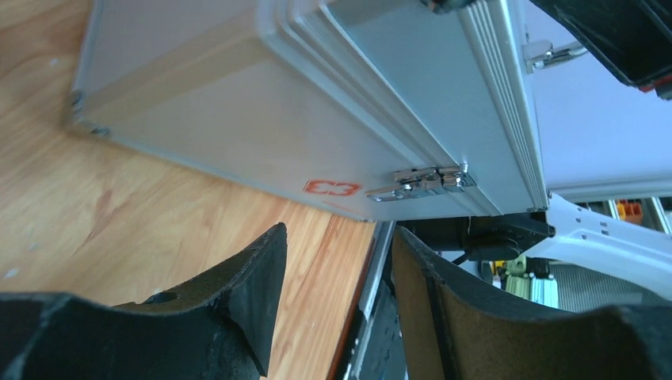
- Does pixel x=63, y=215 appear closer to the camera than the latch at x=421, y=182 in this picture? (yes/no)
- Yes
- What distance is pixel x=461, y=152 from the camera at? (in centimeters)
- 16.2cm
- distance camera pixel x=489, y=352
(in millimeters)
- 54mm
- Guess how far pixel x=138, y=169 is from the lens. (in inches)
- 6.3in
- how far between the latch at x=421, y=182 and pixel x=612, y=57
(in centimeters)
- 11.0cm
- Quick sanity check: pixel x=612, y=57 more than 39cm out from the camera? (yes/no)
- No
